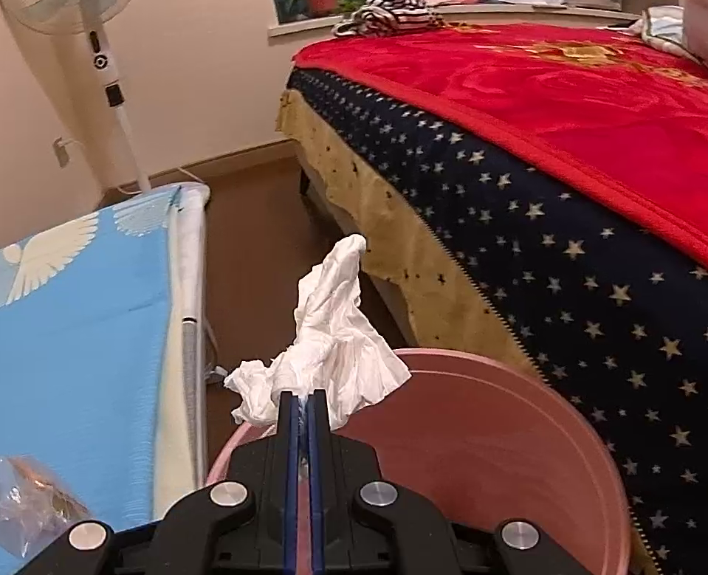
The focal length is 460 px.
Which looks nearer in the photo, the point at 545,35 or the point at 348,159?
the point at 348,159

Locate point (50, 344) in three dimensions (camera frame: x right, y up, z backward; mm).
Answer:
(-286, -54, -359)

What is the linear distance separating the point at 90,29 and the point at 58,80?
27.4 cm

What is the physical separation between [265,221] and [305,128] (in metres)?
0.393

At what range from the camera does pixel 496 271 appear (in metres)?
0.317

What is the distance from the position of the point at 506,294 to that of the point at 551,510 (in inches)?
6.20

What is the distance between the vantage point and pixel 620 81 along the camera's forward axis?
39.3 cm

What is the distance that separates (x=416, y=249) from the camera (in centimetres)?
44.8

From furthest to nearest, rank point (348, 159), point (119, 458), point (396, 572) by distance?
point (348, 159) > point (119, 458) > point (396, 572)

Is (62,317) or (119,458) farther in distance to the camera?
(62,317)

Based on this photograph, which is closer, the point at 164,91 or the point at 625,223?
the point at 625,223

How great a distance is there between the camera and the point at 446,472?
343 millimetres

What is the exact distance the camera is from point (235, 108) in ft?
4.853

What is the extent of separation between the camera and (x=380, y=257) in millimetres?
567

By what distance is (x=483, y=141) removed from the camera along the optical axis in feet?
1.052

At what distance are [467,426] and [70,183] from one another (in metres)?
1.351

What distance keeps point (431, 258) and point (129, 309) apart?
0.943 ft

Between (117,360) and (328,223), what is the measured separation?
0.940 m

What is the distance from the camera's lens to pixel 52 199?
1.037 m

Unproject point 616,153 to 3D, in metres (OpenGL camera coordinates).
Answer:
(0.167, 0.084, -0.244)

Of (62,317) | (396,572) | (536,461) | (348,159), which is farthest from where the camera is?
(348,159)

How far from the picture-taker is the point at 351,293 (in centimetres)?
17.0

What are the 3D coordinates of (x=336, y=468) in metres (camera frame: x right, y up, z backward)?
(-0.003, -0.038, -0.091)
